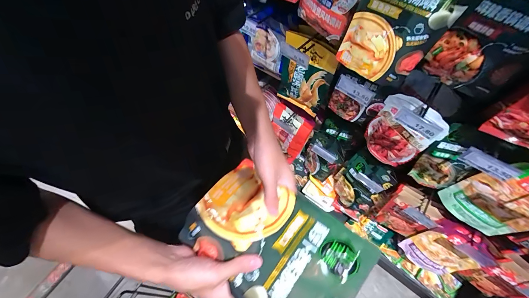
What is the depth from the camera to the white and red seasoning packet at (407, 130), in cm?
70.6
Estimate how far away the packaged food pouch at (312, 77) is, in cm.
81.8
